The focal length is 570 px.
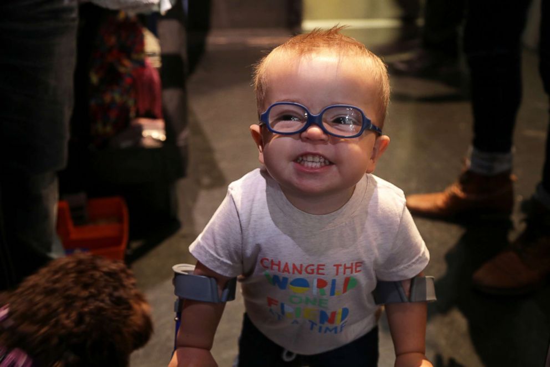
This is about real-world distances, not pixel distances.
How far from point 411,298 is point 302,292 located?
0.17 meters

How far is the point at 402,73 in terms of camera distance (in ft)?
10.4

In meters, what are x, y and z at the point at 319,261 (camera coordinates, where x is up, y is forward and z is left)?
(-0.12, 0.85, -0.07)

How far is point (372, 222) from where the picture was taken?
0.87 m

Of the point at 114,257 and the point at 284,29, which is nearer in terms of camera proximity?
the point at 114,257

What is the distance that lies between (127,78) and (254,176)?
941 millimetres

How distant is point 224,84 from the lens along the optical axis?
304 cm

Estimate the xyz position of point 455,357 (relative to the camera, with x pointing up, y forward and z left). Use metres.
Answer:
(-0.39, 1.27, -0.41)

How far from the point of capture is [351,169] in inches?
30.5

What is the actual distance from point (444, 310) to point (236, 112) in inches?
60.0

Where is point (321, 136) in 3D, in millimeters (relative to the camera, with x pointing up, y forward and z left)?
(62, 747, -62)

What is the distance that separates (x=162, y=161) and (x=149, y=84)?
273mm

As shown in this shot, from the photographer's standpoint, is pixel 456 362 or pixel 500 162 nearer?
pixel 456 362

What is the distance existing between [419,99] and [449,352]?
70.1 inches

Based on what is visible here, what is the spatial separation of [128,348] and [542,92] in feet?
8.66

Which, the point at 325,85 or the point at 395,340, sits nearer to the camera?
the point at 325,85

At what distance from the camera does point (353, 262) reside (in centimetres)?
86

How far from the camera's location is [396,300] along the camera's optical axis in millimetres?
897

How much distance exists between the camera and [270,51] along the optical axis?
84cm

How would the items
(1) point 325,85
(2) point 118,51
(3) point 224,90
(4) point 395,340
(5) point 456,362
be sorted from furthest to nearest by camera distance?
(3) point 224,90
(2) point 118,51
(5) point 456,362
(4) point 395,340
(1) point 325,85

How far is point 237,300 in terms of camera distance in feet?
4.58

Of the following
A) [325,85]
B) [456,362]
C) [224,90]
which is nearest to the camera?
[325,85]

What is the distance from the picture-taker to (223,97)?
9.35 feet
